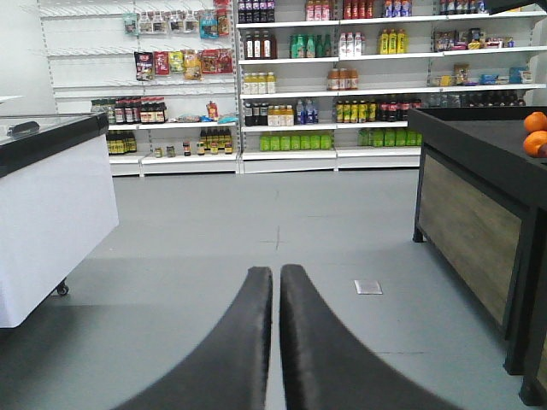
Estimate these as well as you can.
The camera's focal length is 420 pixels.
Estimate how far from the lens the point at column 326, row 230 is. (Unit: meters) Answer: 2.645 meters
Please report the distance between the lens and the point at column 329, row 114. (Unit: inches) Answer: 163.9 inches
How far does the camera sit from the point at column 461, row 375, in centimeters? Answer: 143.6 centimeters
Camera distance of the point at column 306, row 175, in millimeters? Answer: 3865 millimeters
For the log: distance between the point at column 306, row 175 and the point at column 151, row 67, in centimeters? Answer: 181.1 centimeters
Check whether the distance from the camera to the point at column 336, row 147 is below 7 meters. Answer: yes
